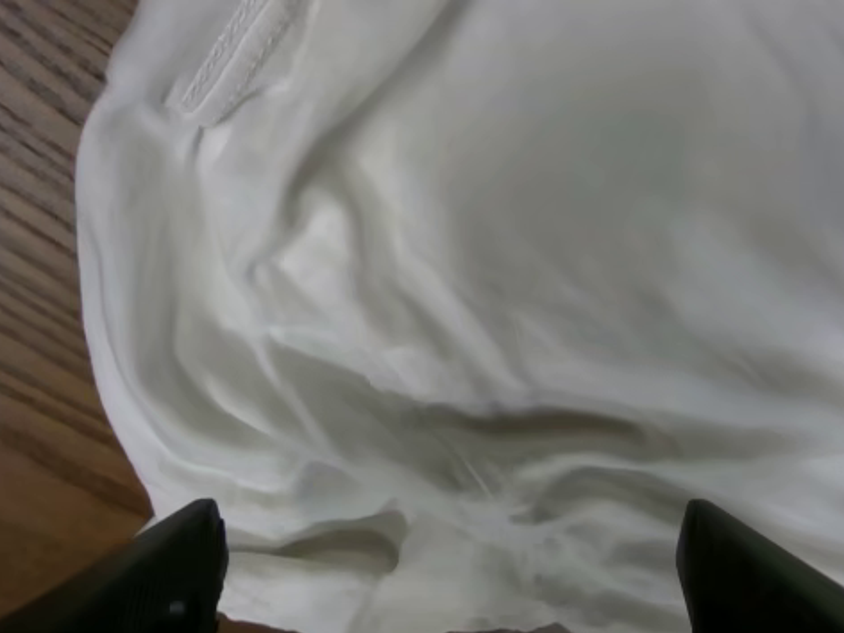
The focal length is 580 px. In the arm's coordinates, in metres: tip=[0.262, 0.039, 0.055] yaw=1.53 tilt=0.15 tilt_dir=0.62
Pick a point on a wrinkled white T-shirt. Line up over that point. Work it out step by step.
Wrinkled white T-shirt: at (553, 265)
Going straight down, the gripper lands at: (432, 313)
Error right in the image ≈ 0.032 m
Error up in the image ≈ 0.012 m
Image right, in the arm's axes = (cos(yaw), sin(yaw)) = (cos(1.53), sin(1.53)) = (0.041, 0.999)
Image up, in the arm's axes = (-sin(yaw), cos(yaw)) = (-0.999, 0.041)
Move = error right × image right + error up × image up = 0.032 × (0.041, 0.999) + 0.012 × (-0.999, 0.041) = (-0.011, 0.032) m
New position = tip + move = (0.262, 0.039) + (-0.011, 0.032) = (0.251, 0.071) m
Distance to move = √((-0.011)² + 0.032²) = 0.034 m
Lined up before the move (within 0.02 m)? 0.034 ≥ 0.02, so no
